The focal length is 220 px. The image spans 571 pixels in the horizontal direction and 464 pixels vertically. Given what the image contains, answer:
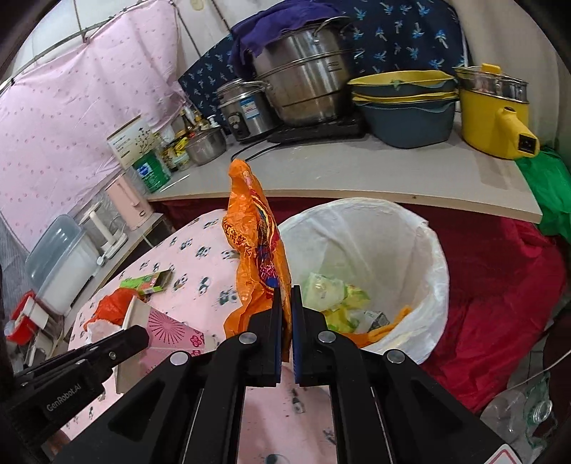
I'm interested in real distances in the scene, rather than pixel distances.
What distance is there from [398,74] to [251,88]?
0.503 metres

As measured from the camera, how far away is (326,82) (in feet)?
1.393

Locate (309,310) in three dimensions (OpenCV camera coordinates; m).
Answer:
(0.011, 0.033, 0.099)

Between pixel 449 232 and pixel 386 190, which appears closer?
pixel 386 190

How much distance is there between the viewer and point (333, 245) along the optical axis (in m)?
0.379

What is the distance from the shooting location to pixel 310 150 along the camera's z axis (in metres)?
0.507

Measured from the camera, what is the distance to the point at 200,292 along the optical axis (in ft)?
1.061

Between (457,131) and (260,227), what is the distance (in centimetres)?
52.9

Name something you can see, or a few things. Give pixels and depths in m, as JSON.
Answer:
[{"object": "white-lined bin", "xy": [428, 257], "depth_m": 0.216}, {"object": "grey counter", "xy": [357, 178], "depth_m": 0.342}, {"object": "orange plastic bag", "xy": [261, 250], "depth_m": 0.148}]

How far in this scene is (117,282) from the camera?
48.7 centimetres

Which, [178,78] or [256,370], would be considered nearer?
[256,370]

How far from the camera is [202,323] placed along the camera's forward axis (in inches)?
10.76

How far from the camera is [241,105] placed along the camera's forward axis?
0.667 meters

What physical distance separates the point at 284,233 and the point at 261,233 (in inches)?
7.38

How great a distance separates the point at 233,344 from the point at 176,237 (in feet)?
1.649

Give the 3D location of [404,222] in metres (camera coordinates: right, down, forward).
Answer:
(0.157, -0.023, 0.267)

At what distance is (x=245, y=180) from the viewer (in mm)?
161

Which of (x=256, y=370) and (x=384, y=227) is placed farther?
(x=384, y=227)
